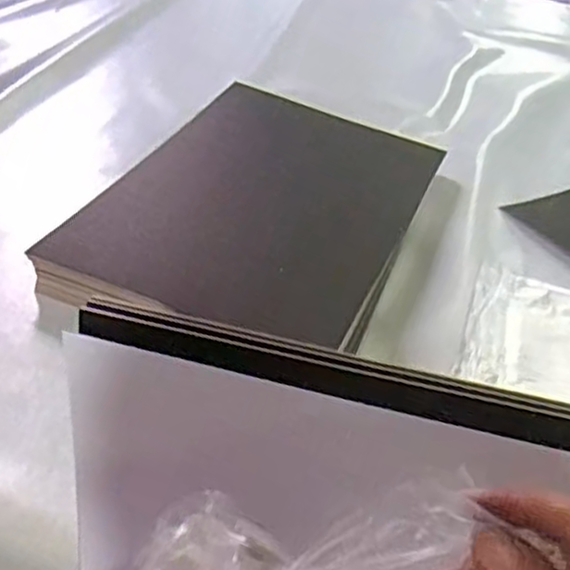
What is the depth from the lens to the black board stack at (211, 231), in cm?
64.0
